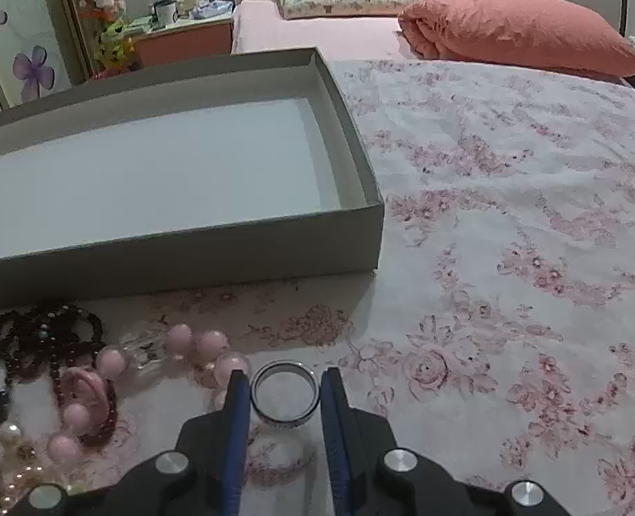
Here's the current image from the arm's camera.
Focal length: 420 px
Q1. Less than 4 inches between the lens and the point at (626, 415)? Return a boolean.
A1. False

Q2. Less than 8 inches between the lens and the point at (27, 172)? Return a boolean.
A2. False

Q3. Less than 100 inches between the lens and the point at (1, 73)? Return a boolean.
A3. True

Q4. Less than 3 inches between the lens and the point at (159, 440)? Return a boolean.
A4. False

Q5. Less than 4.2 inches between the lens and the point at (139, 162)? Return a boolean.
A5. False

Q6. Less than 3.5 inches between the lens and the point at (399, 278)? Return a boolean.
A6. False

